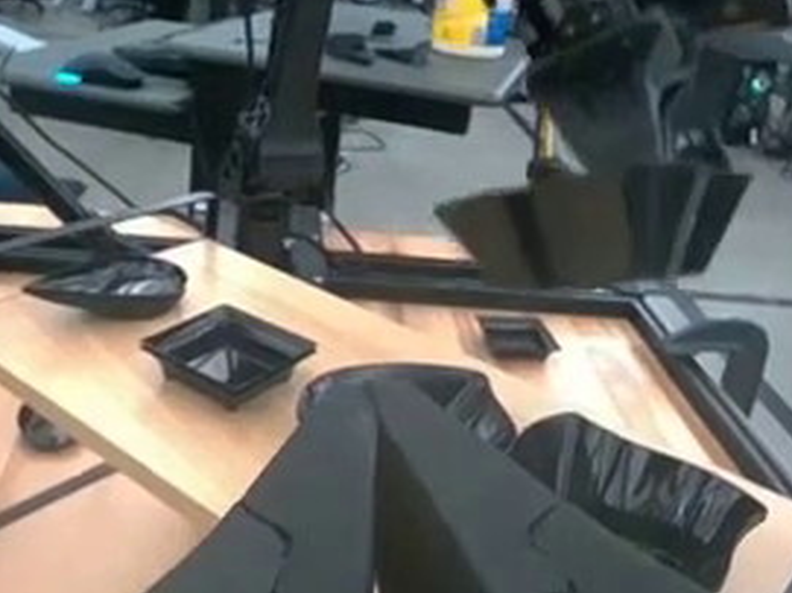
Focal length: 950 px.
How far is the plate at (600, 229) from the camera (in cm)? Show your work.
Physical span ~ 4.8 cm
Edge pixels: (591, 172), (594, 289)
Span in pixels = sqrt((594 - 591)**2 + (289 - 172)**2) = 117 px
Distance from the camera = focal length * physical span / span in pixels = 950 * 4.8 / 117 = 39.0 cm
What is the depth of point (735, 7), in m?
0.40
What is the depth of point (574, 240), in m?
0.39
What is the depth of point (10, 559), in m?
0.54
